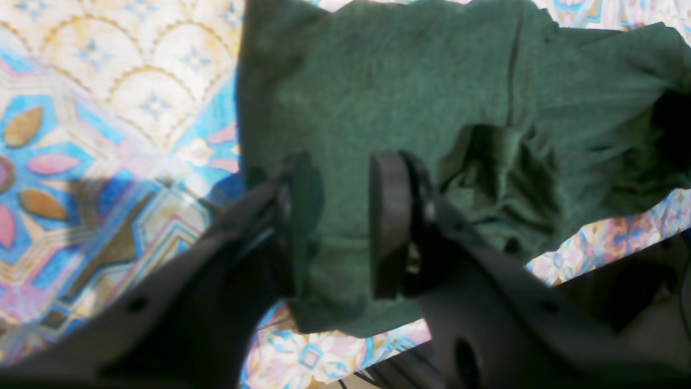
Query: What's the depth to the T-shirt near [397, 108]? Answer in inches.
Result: 7.4in
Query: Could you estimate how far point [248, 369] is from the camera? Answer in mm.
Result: 198mm
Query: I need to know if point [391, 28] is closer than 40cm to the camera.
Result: Yes
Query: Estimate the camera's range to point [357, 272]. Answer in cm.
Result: 19.0cm
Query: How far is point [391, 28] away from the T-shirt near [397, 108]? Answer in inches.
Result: 1.6in
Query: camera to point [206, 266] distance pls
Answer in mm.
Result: 71mm
